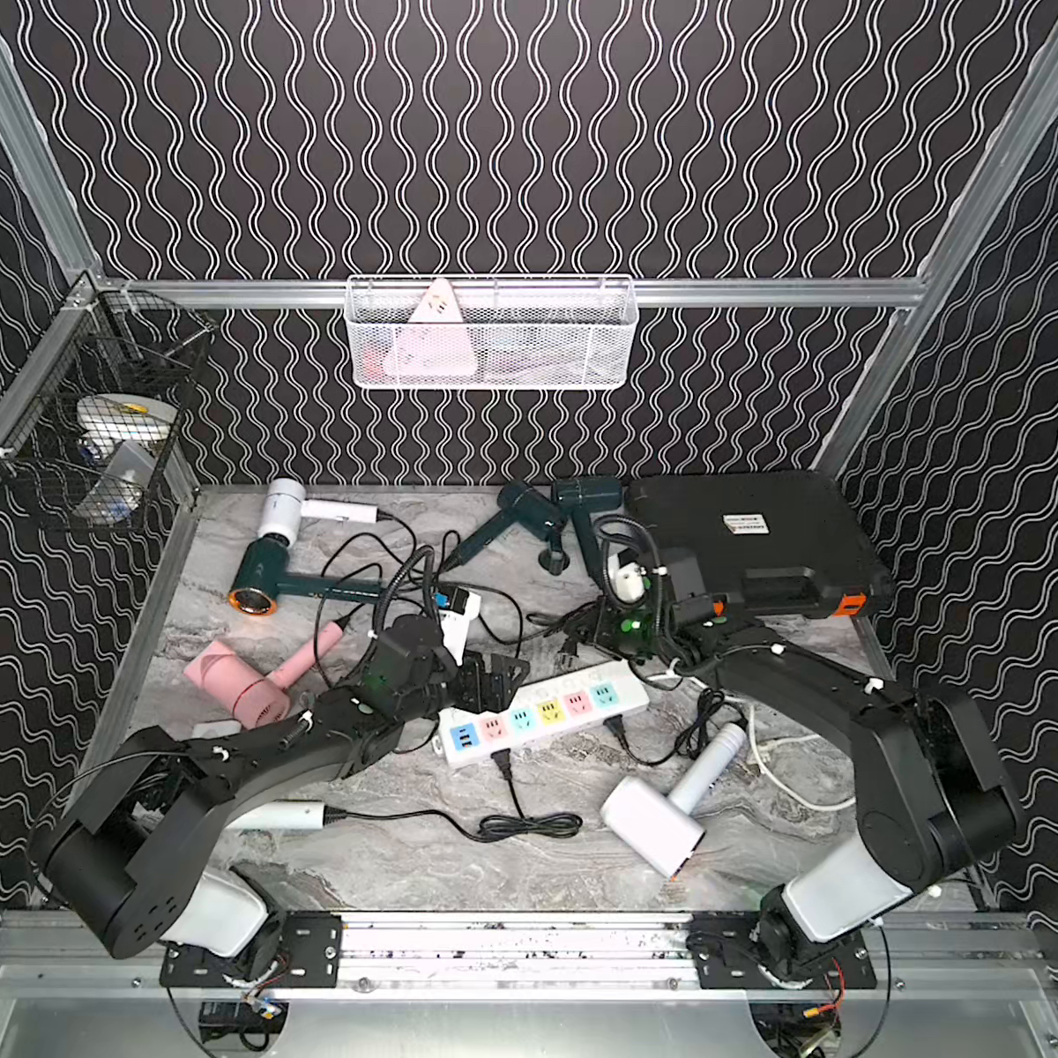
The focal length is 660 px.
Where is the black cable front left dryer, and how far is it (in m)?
(525, 823), 0.836 m
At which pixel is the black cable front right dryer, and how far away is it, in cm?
(695, 735), 92.3 cm
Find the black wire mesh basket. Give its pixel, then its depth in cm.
(95, 436), 83.3 cm
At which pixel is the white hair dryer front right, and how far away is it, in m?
(656, 825), 0.812 m
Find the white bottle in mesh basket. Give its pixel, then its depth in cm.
(128, 473), 81.0 cm
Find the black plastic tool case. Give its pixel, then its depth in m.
(791, 532), 1.075 m
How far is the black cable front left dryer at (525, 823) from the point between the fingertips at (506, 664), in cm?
20.1
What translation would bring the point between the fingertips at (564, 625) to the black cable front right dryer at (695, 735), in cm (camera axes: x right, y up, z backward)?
18.4, -15.5, -0.5
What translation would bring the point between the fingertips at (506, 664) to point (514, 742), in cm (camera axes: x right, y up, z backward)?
1.4, -11.5, -4.5
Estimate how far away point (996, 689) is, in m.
0.821
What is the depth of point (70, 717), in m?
0.920
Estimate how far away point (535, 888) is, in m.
0.808
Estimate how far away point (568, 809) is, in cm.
87.1
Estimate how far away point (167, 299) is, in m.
0.939
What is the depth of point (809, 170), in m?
0.846
